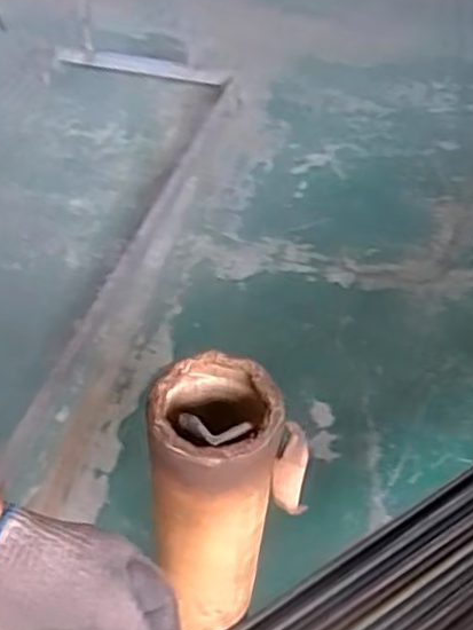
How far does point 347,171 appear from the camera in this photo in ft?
7.940

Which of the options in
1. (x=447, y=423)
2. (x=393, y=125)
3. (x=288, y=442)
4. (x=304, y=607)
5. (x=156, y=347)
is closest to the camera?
(x=288, y=442)

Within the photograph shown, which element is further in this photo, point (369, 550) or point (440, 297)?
point (440, 297)

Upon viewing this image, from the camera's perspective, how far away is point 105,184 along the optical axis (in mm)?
2428

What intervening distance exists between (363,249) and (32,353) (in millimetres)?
1021

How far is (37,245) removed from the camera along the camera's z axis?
2.190 meters

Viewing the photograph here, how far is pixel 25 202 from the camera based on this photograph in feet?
7.715

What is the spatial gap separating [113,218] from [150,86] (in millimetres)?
697

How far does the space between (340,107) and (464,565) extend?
2.176m

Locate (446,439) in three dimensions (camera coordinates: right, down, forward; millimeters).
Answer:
(480, 288, 1658)

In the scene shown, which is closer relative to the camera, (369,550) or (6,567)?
(6,567)

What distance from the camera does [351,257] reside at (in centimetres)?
215.3

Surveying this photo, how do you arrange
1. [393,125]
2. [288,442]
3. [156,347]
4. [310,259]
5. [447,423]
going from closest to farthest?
[288,442] < [447,423] < [156,347] < [310,259] < [393,125]

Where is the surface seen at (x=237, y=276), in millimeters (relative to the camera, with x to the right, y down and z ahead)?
(1, -110, 2081)

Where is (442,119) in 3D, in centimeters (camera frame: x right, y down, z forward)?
(71.1, -67.5, 258.7)

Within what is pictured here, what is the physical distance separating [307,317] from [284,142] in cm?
79.3

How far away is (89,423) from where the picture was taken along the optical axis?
67.64 inches

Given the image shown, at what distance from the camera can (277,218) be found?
2.258 m

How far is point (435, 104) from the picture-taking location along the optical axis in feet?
8.643

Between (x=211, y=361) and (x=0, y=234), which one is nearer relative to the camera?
(x=211, y=361)

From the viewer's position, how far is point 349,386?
1803mm

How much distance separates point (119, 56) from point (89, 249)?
0.965 m

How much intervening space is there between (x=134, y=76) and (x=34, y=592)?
255.3cm
